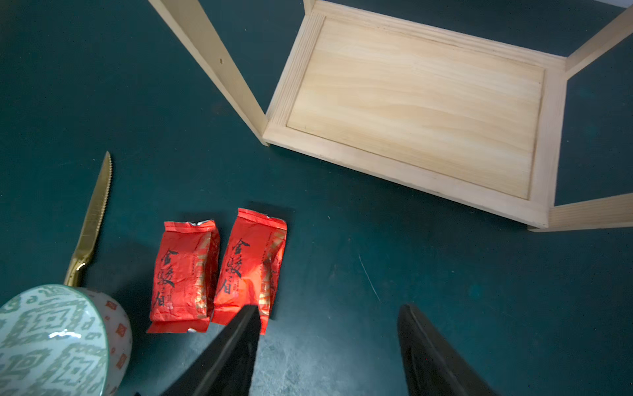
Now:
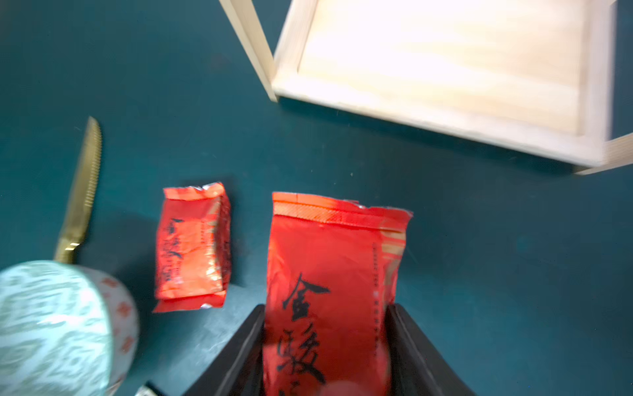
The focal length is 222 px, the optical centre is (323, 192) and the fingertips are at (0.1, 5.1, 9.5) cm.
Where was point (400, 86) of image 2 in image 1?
[374, 144]
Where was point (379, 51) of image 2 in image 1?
[359, 111]
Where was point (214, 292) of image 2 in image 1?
[199, 317]
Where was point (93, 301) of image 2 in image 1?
[95, 318]
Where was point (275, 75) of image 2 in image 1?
[265, 127]
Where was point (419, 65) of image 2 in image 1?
[393, 126]
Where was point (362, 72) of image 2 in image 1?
[343, 129]
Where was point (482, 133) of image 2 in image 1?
[442, 192]
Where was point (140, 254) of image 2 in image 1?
[139, 276]
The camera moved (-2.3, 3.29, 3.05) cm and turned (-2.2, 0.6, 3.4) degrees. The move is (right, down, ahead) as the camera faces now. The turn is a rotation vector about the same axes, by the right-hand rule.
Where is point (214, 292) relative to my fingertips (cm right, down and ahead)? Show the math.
Same point in image 1: (199, 317)
Lens distortion: small, but non-square pixels can throw off triangulation
Depth: about 18.3 cm
Right of the camera: about -9.1 cm
Down from the camera: about 7.7 cm
From the fingertips = (right, down, depth) - fingertips = (-9.1, 7.7, 18.3) - (0.1, 5.1, 9.5) = (-9.2, 2.6, 8.8) cm
Between the fingers? no
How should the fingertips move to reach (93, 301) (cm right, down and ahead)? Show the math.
Same point in image 1: (95, 318)
Lens distortion: small, but non-square pixels can throw off triangulation
Depth: about 15.4 cm
Right of the camera: about -16.0 cm
Down from the camera: about 7.1 cm
From the fingertips = (right, down, depth) - fingertips = (-16.0, 7.1, 15.4) - (0.1, 5.1, 9.5) = (-16.1, 2.0, 5.9) cm
Between the fingers? no
